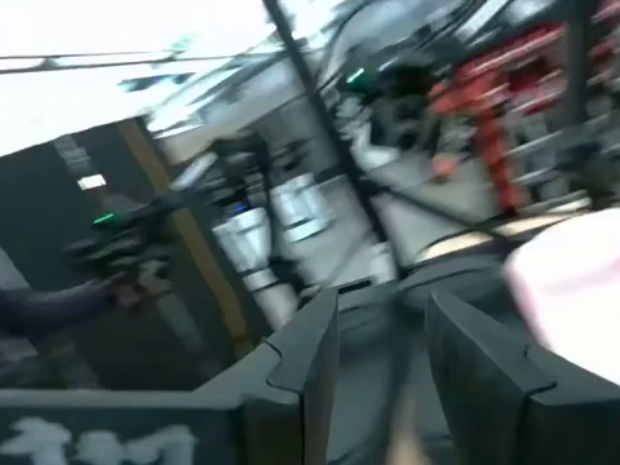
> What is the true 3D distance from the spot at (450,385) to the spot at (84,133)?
The Euclidean distance from the spot at (450,385) to the spot at (84,133) measures 291.3 cm.
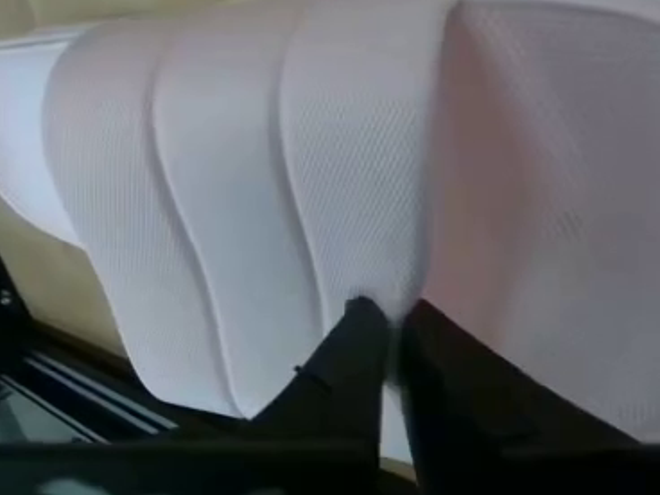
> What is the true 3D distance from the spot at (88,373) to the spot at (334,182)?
The Euclidean distance from the spot at (88,373) to the spot at (334,182) measures 26.7 cm.
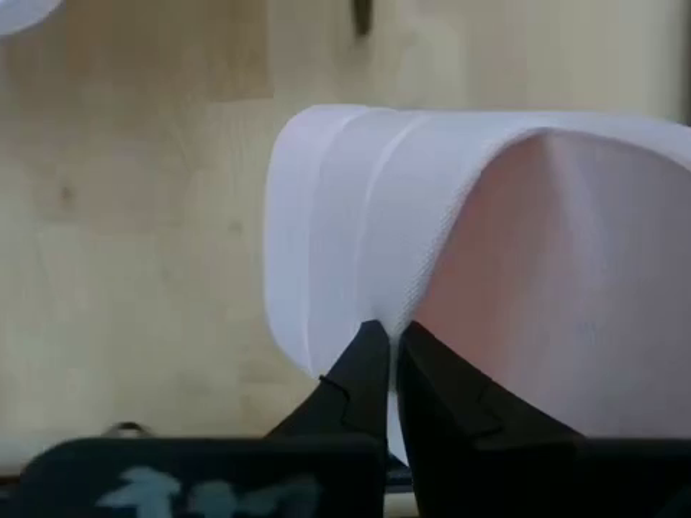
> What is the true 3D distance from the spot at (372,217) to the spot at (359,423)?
The Euclidean distance from the spot at (372,217) to the spot at (359,423) measures 5.8 cm.
